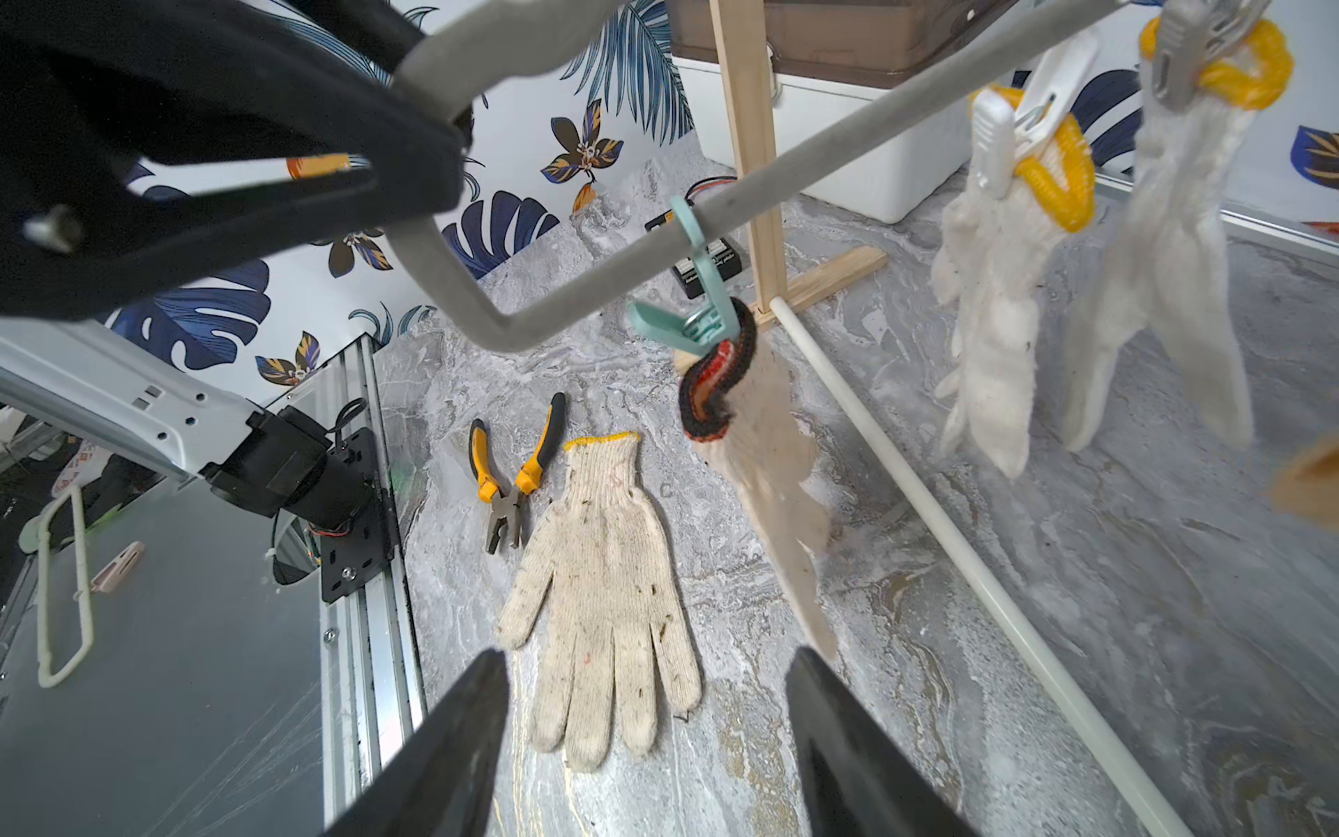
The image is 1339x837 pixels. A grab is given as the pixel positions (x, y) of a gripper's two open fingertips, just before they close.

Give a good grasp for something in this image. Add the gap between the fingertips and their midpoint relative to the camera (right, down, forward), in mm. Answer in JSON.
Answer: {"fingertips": [[476, 491], [557, 460]], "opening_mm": 90, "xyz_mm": [-131, 61, 463]}

